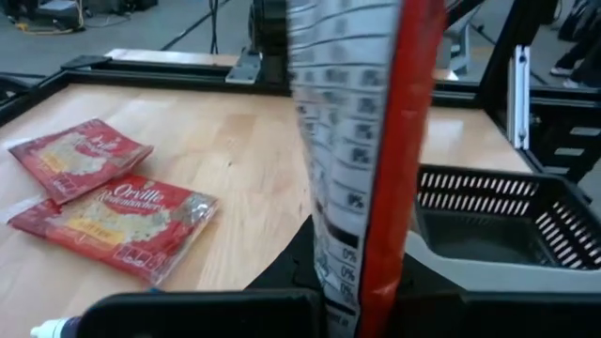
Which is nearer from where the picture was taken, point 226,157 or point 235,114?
point 226,157

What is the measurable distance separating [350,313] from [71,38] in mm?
4148

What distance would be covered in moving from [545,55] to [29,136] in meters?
4.025

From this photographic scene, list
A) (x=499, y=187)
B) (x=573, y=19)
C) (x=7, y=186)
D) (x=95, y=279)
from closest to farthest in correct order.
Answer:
1. (x=95, y=279)
2. (x=499, y=187)
3. (x=7, y=186)
4. (x=573, y=19)

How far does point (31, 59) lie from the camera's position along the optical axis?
265.2 cm

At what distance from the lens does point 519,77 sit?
0.438 metres

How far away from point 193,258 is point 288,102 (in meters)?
0.311

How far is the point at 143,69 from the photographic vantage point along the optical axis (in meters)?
0.557

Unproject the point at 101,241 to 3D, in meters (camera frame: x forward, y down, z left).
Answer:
(0.261, 0.060, 0.174)

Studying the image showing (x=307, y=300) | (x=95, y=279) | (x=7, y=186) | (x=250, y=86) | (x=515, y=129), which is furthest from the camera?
(x=250, y=86)

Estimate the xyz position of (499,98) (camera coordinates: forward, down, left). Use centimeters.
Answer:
(48.4, -11.9, -31.5)

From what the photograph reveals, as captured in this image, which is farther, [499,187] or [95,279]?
[499,187]

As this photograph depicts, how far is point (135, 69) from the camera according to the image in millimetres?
559

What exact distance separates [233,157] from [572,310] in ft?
1.225

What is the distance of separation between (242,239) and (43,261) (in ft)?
0.567

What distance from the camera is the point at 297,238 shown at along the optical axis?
8.5cm

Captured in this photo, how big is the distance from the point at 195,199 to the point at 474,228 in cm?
28.6

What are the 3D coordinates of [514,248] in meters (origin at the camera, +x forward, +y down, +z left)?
(0.290, 0.073, -0.204)

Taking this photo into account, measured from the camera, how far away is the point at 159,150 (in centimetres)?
39.2

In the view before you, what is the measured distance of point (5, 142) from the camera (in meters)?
0.393

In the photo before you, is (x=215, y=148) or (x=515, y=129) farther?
(x=515, y=129)

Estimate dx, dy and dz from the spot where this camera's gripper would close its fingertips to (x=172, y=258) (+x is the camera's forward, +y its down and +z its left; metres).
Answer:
(0.147, 0.054, 0.121)

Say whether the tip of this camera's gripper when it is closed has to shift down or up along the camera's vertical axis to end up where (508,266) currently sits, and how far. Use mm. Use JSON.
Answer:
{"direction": "down", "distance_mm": 51}

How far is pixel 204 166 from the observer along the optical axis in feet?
1.220

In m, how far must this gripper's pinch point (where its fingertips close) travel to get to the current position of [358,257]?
0.050

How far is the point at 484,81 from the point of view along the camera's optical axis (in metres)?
0.490

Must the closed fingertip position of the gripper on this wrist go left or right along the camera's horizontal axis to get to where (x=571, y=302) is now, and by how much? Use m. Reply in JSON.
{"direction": "right", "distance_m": 0.021}
